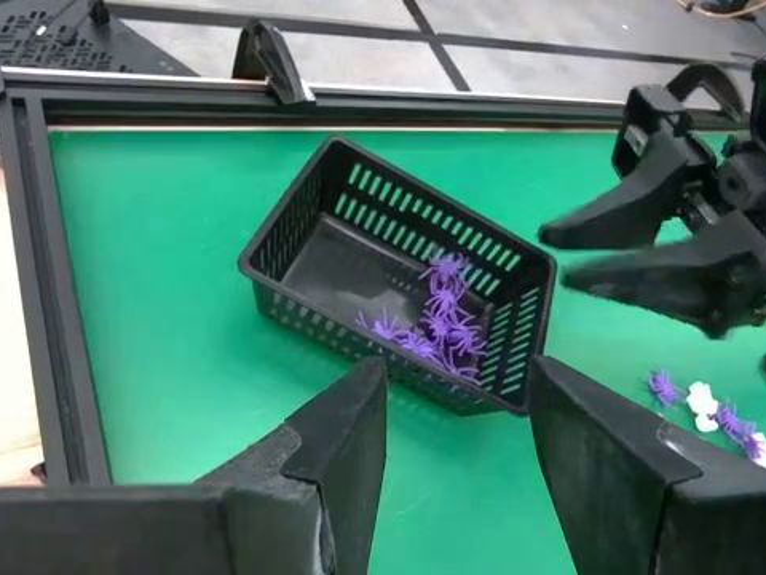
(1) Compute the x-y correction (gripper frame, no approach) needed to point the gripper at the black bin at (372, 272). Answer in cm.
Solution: Left by 3.4 cm / down by 4.0 cm.
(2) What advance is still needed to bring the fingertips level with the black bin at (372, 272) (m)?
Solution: 0.204 m.
